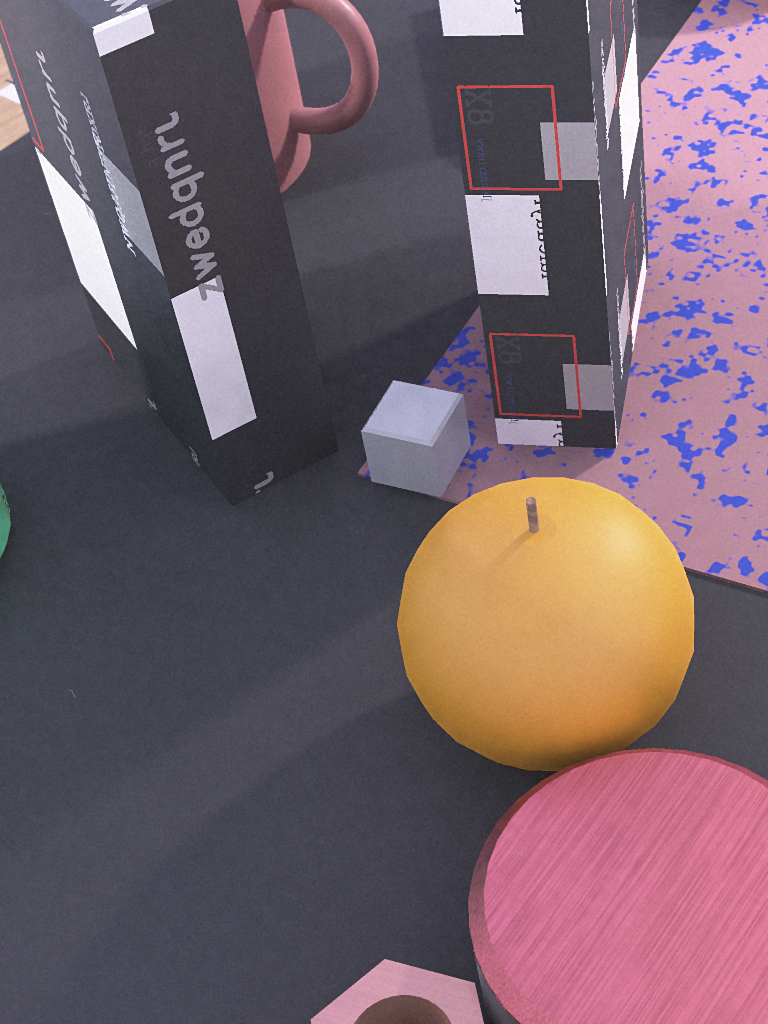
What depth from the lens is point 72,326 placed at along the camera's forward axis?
0.628 meters

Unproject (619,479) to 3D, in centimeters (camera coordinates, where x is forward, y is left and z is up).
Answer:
(53.5, -7.1, 1.0)

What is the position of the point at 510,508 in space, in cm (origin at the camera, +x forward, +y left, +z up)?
(43.9, -3.1, 0.1)

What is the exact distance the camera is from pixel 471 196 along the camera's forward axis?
1.590 ft

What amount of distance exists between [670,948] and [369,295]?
0.294 meters

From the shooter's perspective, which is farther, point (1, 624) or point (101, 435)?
point (101, 435)

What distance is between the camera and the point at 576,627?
1.374 feet

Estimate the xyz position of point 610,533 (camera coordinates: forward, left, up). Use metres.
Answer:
(0.431, -0.055, -0.005)

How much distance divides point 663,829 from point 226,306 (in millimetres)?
197

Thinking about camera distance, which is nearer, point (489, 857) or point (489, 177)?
point (489, 857)

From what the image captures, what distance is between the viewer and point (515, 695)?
423mm

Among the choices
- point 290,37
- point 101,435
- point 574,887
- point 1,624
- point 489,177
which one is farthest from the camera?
point 290,37

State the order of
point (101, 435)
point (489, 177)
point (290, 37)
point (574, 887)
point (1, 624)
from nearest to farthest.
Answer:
point (574, 887) < point (489, 177) < point (1, 624) < point (101, 435) < point (290, 37)

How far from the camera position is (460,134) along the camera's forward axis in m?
0.471

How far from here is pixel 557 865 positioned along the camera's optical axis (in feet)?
1.330

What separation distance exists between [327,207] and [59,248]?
0.102 meters

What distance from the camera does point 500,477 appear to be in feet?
1.782

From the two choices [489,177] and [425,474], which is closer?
[489,177]

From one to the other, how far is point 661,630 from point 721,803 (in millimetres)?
44

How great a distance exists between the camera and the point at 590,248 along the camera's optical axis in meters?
0.489

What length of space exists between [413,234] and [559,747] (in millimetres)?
261

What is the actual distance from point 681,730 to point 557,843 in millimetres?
74

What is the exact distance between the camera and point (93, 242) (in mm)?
548
